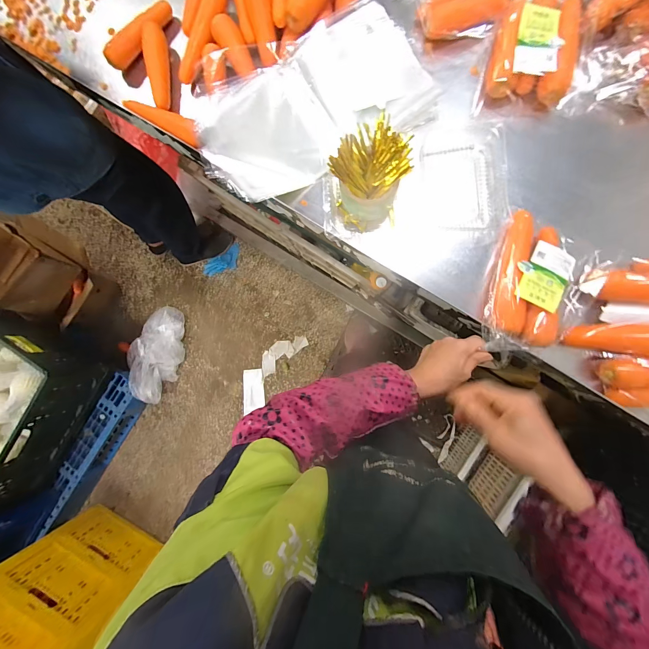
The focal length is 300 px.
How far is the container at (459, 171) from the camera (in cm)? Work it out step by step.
Edges: (471, 124), (471, 231)
True size ~ 18.7 cm
Size in the image = 231 - 124 = 107 px
Distance from the camera = focal length * true size / size in the image = 300 * 18.7 / 107 = 52.4 cm
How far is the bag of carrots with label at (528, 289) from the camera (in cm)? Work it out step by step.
Edges: (527, 211), (496, 351)
True size ~ 21.9 cm
Size in the image = sqrt((527 - 496)**2 + (351 - 211)**2) = 143 px
Distance from the camera = focal length * true size / size in the image = 300 * 21.9 / 143 = 45.9 cm
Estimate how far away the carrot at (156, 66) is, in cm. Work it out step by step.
Edges: (152, 21), (163, 109)
True size ~ 17.0 cm
Size in the image = sqrt((163 - 152)**2 + (109 - 21)**2) = 89 px
Distance from the camera = focal length * true size / size in the image = 300 * 17.0 / 89 = 57.3 cm
